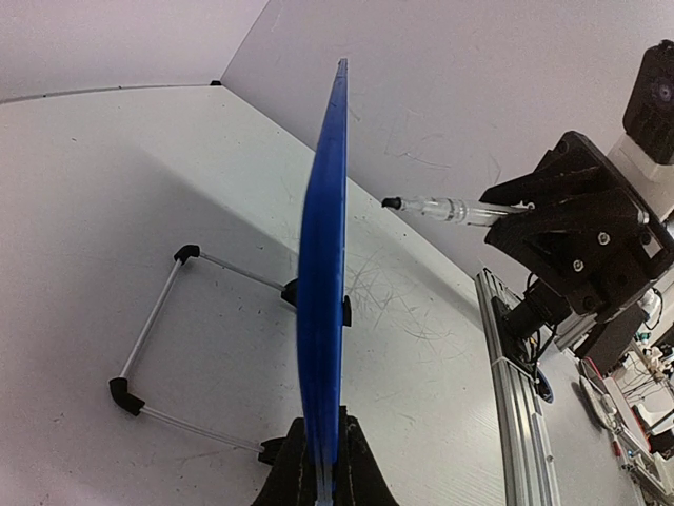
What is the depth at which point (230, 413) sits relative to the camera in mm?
216

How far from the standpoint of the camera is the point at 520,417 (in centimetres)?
40.3

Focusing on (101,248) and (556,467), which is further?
(556,467)

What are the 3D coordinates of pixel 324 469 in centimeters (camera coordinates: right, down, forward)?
(-0.1, 4.8, 6.7)

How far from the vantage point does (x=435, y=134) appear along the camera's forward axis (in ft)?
2.274

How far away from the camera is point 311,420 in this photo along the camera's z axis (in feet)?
0.201

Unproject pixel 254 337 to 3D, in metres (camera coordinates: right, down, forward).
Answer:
(-0.060, 0.074, 0.280)

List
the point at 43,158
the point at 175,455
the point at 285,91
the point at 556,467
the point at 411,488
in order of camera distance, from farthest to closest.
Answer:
the point at 285,91 > the point at 556,467 > the point at 43,158 > the point at 411,488 > the point at 175,455

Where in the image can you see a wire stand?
(126,397)

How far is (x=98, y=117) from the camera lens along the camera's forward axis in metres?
0.365

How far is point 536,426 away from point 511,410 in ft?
0.184

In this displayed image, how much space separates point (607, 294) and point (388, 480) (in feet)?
0.687

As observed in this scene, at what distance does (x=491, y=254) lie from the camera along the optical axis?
2.440ft

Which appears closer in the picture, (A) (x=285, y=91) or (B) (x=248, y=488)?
(B) (x=248, y=488)

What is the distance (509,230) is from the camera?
140mm

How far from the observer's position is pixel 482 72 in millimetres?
619

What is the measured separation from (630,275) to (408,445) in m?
0.230

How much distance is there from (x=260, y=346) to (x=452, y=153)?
1.938 feet
